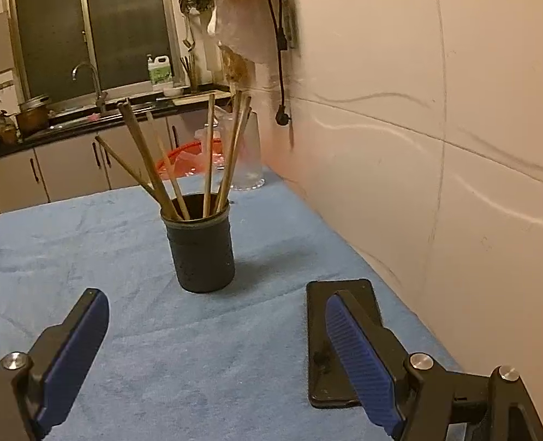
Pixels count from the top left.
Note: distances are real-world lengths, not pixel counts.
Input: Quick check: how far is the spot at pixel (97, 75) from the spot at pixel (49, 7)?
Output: 65 centimeters
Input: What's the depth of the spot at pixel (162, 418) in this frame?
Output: 23 centimeters
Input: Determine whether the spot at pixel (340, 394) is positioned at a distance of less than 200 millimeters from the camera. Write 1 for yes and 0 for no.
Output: 0
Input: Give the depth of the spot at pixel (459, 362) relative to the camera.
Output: 39 centimeters
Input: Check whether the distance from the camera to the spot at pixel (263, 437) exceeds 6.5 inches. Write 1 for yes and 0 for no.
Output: 1
